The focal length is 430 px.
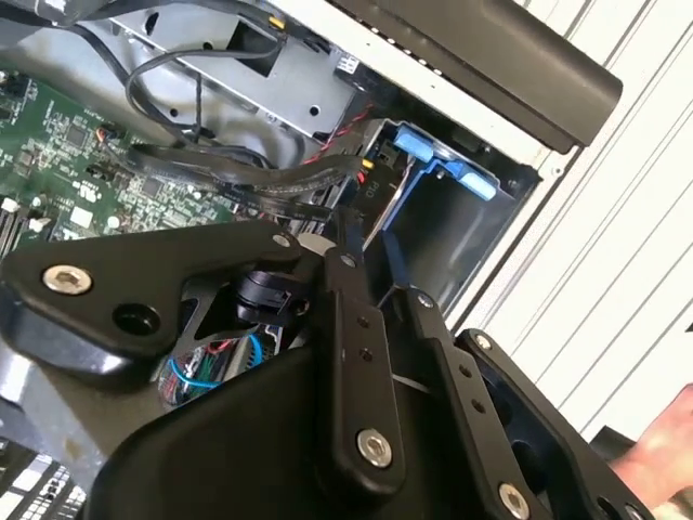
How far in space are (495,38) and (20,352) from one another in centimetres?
16.9

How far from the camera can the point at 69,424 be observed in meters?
0.062

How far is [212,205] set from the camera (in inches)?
12.59

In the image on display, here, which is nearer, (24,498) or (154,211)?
(154,211)

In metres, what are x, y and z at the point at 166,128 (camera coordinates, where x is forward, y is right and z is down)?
(0.310, -0.130, -0.094)

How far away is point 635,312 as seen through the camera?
0.377 meters

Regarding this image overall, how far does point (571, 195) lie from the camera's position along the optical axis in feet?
1.114

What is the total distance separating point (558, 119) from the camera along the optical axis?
16.5 cm

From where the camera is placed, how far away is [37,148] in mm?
303

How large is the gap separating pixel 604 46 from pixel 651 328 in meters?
0.248

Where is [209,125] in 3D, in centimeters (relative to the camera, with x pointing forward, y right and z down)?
(31.3, -9.9, -9.7)

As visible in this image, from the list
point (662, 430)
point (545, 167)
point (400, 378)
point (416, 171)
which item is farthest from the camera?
point (662, 430)

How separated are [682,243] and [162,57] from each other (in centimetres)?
41.2

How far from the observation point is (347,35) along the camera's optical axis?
0.153m

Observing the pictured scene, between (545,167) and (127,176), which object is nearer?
(545,167)

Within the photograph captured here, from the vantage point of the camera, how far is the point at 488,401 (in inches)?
3.49

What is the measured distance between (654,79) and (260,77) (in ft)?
0.946

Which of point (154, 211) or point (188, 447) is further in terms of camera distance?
point (154, 211)

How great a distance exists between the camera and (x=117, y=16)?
0.208 m

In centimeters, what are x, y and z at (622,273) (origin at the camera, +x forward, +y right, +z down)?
(36.3, 23.7, 1.3)

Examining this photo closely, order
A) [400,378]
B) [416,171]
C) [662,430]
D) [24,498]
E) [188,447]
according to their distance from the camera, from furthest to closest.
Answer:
[662,430] → [24,498] → [416,171] → [400,378] → [188,447]

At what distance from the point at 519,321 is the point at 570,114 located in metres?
0.247

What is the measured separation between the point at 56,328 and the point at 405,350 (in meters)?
0.077
